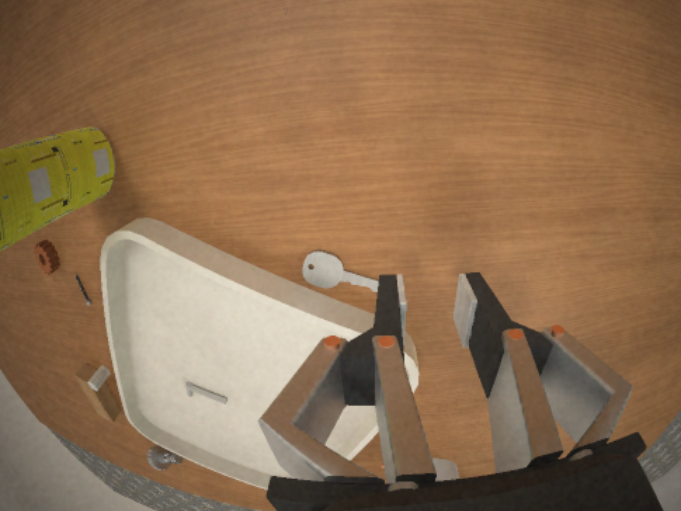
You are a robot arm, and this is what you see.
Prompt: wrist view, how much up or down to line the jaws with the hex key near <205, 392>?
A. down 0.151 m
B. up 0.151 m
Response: A.

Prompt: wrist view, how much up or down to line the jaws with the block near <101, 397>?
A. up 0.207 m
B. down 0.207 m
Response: B.

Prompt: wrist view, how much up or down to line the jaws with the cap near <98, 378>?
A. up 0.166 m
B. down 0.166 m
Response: B.

